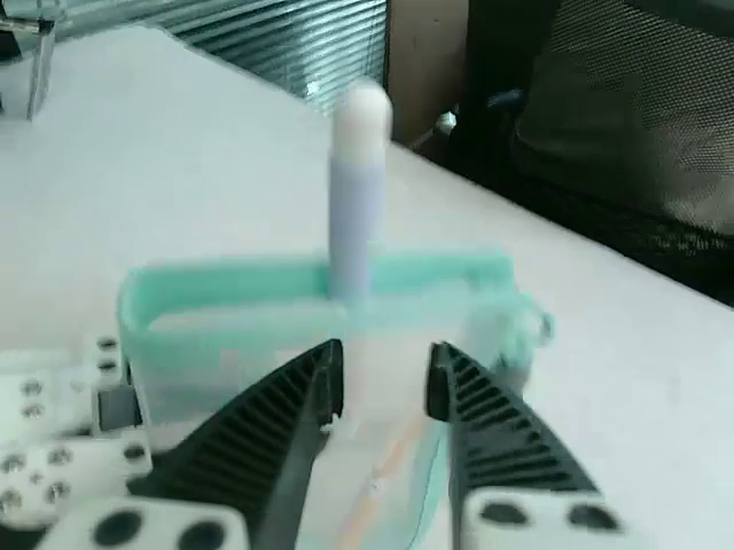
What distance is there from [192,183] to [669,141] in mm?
537

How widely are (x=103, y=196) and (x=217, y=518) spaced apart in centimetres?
45.3

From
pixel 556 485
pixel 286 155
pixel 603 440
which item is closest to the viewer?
pixel 556 485

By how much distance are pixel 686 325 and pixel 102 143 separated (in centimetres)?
56.2

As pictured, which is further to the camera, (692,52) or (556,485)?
(692,52)

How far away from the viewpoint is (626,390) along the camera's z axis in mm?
396

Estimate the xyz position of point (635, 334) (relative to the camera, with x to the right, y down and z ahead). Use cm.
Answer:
(21.6, 4.9, 43.5)

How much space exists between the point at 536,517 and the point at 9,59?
0.732 meters

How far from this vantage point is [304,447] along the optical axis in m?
0.101

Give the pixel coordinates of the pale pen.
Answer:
(361, 172)

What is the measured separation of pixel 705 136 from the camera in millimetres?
587

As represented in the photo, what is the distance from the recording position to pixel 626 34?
0.568 metres

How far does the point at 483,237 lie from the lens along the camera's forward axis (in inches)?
19.22

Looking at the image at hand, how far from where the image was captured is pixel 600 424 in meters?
0.373

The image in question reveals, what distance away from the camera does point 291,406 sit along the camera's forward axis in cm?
10.2

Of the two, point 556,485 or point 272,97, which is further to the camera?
point 272,97

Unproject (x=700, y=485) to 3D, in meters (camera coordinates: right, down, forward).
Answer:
(0.219, 0.143, 0.352)

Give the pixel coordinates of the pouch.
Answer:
[231, 288]

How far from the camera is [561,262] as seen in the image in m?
0.481
